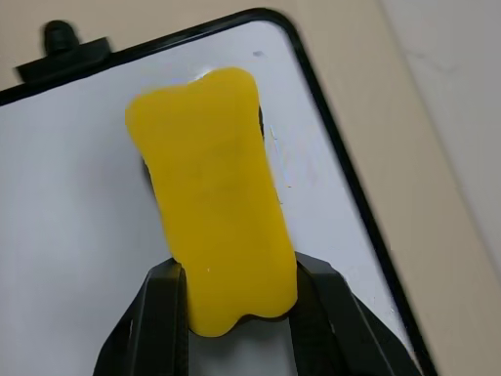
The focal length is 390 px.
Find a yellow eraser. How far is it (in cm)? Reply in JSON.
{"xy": [195, 134], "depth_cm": 9.5}
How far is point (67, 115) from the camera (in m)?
0.126
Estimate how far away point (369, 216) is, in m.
0.118
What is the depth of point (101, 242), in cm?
11.8
